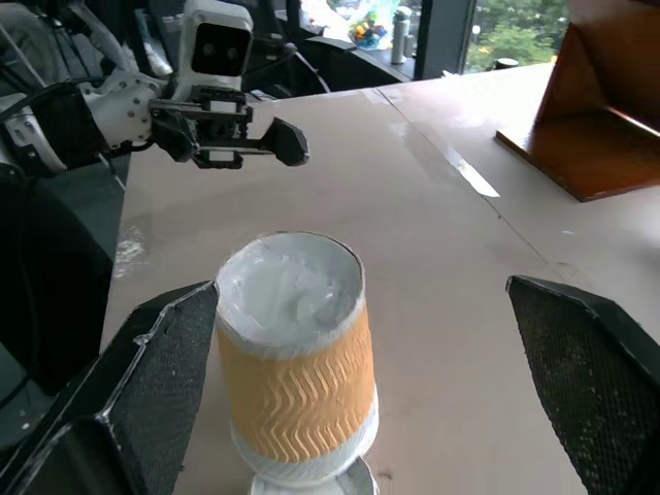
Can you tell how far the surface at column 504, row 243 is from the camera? Estimated at 39.4 cm.
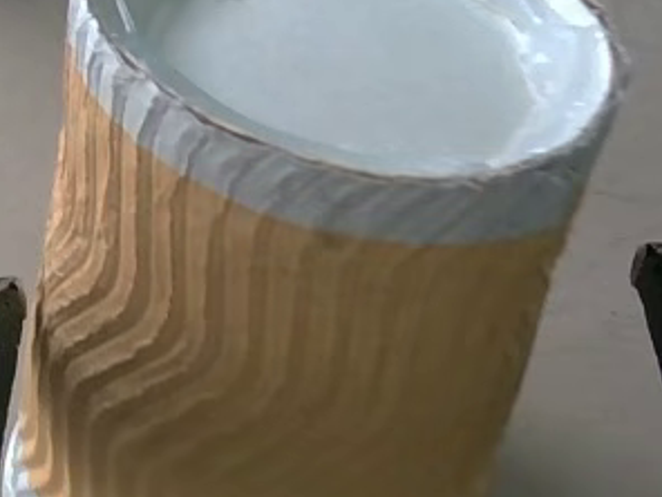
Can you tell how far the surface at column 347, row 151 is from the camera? Estimated at 6.9 cm.
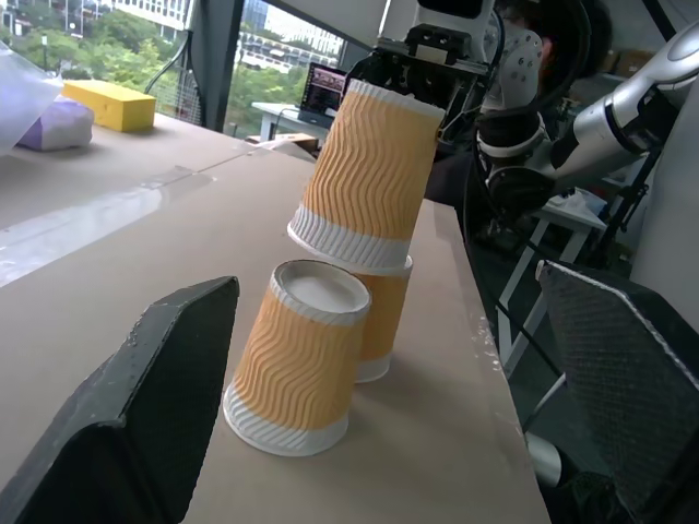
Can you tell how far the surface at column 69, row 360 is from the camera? Estimated at 22.4 cm.
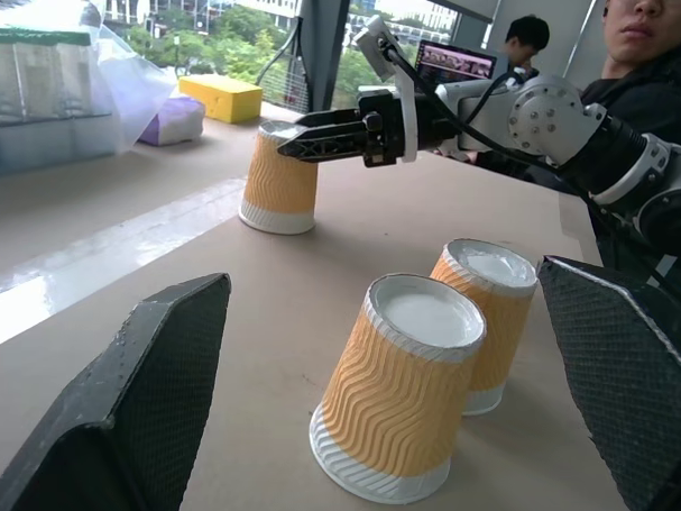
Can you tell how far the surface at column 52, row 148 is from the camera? Estimated at 39.5 cm.
